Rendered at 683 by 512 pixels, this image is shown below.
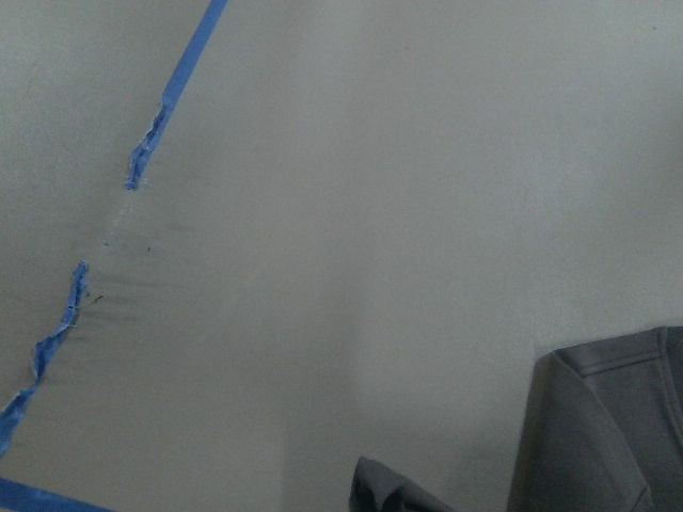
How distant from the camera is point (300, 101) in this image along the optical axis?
287mm

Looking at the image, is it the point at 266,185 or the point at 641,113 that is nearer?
the point at 266,185

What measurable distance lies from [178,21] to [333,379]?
23.3 cm

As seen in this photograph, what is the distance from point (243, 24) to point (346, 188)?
0.424 ft

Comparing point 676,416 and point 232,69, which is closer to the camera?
point 676,416

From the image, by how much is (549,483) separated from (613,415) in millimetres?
46

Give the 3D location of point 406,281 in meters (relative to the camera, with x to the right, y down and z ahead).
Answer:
(0.032, 0.011, 0.251)

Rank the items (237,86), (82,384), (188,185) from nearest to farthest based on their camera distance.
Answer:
(82,384) → (188,185) → (237,86)

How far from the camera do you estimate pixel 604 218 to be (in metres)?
0.28

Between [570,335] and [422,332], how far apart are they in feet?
0.25

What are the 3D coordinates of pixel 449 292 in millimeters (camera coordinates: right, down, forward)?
(54, 17, 251)

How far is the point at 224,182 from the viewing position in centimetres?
26.3

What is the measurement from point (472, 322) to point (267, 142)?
146 millimetres

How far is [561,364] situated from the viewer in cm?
23.8

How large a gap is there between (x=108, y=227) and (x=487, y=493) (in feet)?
0.71

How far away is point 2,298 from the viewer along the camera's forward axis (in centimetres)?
23.0

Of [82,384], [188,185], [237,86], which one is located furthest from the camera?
[237,86]

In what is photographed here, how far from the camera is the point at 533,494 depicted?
216 millimetres

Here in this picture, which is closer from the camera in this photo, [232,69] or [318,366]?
[318,366]

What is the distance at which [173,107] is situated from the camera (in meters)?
0.28

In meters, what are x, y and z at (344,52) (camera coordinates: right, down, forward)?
(0.001, -0.126, 0.304)

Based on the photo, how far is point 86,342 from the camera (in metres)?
0.23

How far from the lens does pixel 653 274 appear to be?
0.27m
